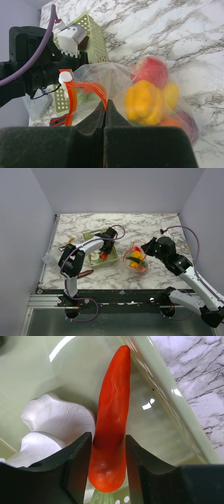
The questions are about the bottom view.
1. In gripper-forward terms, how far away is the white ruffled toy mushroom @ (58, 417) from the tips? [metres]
roughly 0.009 metres
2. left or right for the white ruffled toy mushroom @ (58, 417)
left
